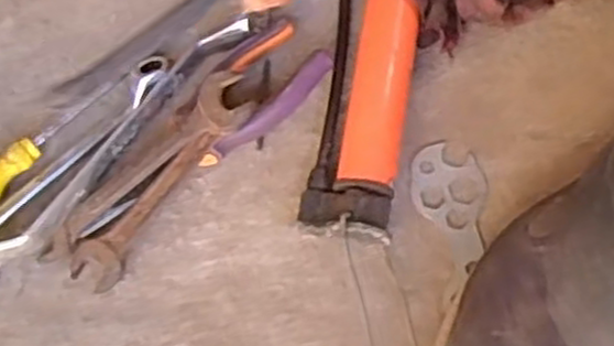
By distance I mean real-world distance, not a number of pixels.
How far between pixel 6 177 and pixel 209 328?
152 millimetres

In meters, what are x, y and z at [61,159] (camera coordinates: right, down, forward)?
(-0.151, -0.008, 0.502)

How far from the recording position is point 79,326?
18.89 inches

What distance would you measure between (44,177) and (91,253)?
56 millimetres

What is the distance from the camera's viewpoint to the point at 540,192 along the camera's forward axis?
0.49 meters

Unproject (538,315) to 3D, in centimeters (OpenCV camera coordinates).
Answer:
(12.1, 7.4, 43.4)

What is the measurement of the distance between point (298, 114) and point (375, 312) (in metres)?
0.13

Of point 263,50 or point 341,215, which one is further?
point 263,50

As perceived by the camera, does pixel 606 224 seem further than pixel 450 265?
No

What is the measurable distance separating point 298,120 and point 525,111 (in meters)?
0.14

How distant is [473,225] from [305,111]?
0.12 m

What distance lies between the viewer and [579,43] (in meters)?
0.52

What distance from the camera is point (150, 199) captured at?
48.9 cm

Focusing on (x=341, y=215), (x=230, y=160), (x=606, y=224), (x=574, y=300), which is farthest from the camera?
(x=230, y=160)

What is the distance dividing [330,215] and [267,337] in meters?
0.08

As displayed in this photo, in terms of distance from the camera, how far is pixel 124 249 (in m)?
0.48

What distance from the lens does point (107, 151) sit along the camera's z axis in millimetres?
496

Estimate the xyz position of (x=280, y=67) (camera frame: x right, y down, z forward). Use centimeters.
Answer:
(-1.7, -6.8, 53.3)

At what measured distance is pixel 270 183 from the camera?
50.6 cm

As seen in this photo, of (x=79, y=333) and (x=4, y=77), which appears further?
(x=4, y=77)

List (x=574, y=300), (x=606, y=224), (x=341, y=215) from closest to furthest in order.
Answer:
1. (x=606, y=224)
2. (x=574, y=300)
3. (x=341, y=215)

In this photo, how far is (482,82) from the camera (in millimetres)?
520

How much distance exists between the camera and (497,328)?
1.424ft
